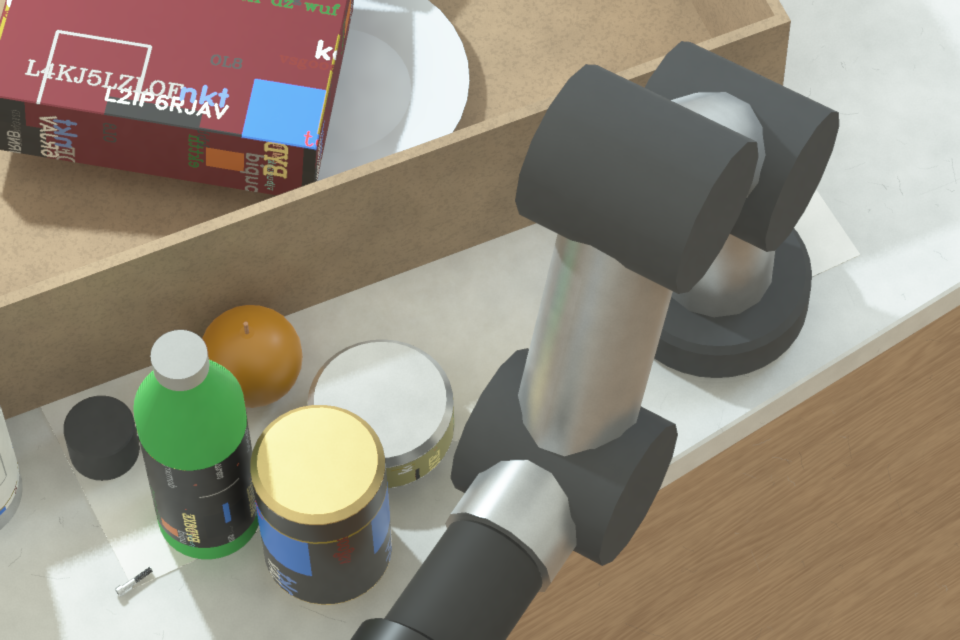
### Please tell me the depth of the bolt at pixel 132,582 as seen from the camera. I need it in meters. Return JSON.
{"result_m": 1.81}

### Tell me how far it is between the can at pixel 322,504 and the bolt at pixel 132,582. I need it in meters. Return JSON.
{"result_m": 0.16}

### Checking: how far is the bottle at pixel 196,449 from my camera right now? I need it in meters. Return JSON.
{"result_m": 1.71}

